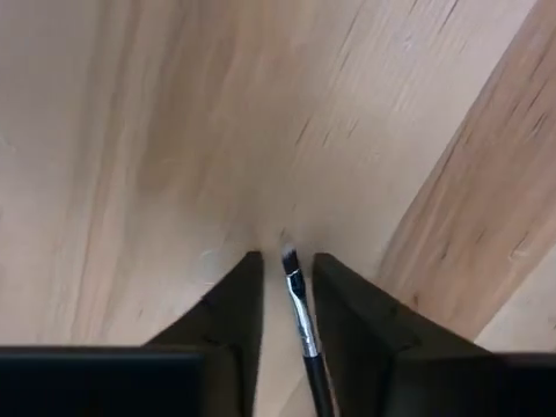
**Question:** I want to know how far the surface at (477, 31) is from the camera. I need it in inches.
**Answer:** 2.7

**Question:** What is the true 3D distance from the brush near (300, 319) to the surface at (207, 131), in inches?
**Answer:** 2.0

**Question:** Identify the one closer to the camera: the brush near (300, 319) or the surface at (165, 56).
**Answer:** surface at (165, 56)

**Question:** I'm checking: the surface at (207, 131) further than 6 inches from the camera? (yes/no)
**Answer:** no

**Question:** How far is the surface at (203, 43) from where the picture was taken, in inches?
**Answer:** 2.6

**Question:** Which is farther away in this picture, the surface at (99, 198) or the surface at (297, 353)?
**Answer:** surface at (297, 353)

